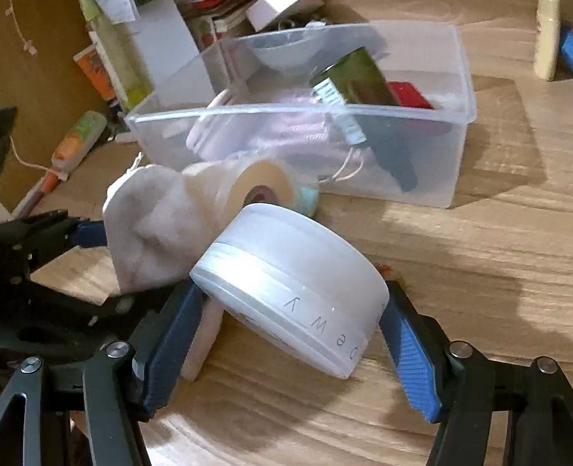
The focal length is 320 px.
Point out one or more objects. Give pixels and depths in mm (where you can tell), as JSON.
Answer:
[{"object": "pouch", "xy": [148, 225], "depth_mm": 141}, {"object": "beige tube", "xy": [547, 42]}, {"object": "olive jar", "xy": [354, 81], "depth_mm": 161}, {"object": "bin", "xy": [457, 153], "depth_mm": 152}, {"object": "beige tape roll", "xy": [266, 184], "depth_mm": 170}, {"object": "white round jar", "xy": [292, 277], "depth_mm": 85}]

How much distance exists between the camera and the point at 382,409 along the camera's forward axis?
131 millimetres

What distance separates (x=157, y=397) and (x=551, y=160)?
0.286 m

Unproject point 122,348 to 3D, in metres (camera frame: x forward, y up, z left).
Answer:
(0.074, -0.032, 0.044)

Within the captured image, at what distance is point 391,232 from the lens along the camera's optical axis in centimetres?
19.2

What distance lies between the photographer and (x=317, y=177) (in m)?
0.217

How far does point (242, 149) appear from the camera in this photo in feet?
0.719

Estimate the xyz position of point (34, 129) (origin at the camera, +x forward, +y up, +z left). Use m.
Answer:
(0.344, 0.143, 0.374)

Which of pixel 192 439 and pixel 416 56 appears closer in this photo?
pixel 192 439

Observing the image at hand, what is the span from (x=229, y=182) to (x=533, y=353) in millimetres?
182

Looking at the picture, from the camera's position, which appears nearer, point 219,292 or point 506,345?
point 219,292

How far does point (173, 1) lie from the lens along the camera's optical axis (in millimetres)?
266

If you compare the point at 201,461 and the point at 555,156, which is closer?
the point at 201,461

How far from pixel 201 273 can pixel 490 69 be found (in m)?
0.380

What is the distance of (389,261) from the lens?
0.180 metres

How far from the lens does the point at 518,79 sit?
0.256 m

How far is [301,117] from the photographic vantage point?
174mm

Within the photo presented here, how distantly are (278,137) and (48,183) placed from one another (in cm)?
38.0
